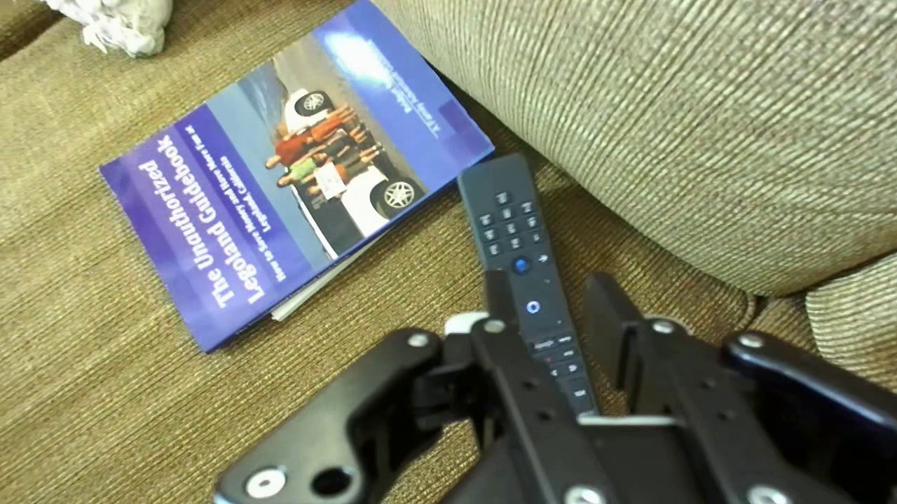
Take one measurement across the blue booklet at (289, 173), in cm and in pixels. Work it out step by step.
Real size: about 22.7 cm
Opposite edges: (153, 262), (438, 77)
Size in the image = sqrt((438 - 153)^2 + (262 - 77)^2) = 340 px
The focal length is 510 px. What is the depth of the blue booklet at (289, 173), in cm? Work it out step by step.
Distance from the camera = focal length * real size / size in the image = 510 * 22.7 / 340 = 34.0 cm
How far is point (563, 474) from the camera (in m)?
0.073
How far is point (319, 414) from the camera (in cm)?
9.5
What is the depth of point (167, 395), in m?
0.332
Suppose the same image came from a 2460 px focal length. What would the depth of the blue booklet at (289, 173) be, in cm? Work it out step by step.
Distance from the camera = focal length * real size / size in the image = 2460 * 22.7 / 340 = 164.2 cm
